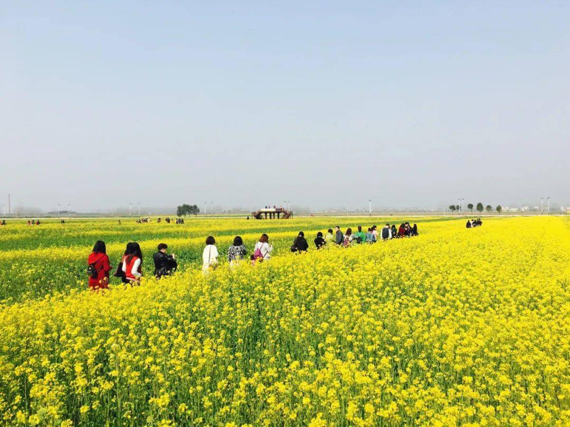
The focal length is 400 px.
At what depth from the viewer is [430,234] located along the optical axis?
29.2 m

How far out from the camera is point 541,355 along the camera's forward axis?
19.1ft

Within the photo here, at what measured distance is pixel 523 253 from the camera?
55.9ft

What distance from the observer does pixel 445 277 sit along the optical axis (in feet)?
40.4

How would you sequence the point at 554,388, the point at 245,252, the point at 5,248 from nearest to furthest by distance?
the point at 554,388
the point at 245,252
the point at 5,248

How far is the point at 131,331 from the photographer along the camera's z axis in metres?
6.86

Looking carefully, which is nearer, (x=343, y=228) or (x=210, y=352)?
(x=210, y=352)

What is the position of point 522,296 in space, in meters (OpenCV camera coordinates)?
(5.90, 2.07, 9.82)

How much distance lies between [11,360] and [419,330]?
6866mm

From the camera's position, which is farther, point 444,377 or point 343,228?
point 343,228

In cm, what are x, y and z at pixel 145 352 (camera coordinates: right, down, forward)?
(-237, 237, 672)

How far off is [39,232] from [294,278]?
37365 millimetres

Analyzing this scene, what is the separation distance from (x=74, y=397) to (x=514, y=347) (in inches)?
276

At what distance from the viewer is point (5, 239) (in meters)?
32.5

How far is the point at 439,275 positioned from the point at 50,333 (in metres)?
9.77

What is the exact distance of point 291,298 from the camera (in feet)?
31.5

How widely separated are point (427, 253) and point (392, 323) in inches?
395

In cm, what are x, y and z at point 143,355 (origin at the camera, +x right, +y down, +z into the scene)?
(-227, 228, 635)

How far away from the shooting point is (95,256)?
10.5 m

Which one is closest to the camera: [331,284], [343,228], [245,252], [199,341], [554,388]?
[554,388]

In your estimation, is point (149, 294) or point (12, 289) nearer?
point (149, 294)

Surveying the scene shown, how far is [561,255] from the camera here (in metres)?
16.7

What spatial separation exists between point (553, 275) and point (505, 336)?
22.7ft
